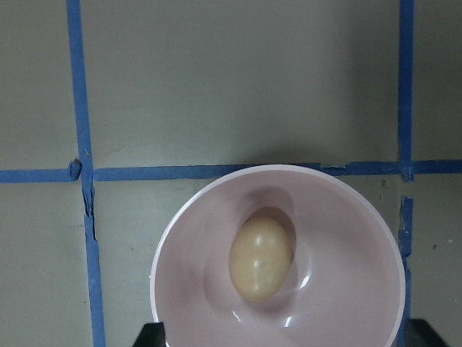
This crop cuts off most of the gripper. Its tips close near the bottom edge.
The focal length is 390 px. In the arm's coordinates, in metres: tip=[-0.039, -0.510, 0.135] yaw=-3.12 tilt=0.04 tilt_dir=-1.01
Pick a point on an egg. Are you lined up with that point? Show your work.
Egg: at (261, 250)
Spot straight below the gripper: (274, 266)
Gap right in the picture ≈ -0.009 m
Gap up in the picture ≈ 0.010 m
Picture right, in the arm's axes = (cos(yaw), sin(yaw)) = (cos(-3.12), sin(-3.12)) = (-1.000, -0.022)
Picture up, in the arm's axes = (-sin(yaw), cos(yaw)) = (0.022, -1.000)
Move = gap right × picture right + gap up × picture up = -0.009 × (-1.000, -0.022) + 0.010 × (0.022, -1.000) = (0.009, -0.010) m
Goal = tip + move = (-0.039, -0.510) + (0.009, -0.010) = (-0.030, -0.520) m
Distance to move = √(0.009² + (-0.010)²) = 0.013 m
Lined up (within 0.02 m)? 0.013 < 0.02, so yes
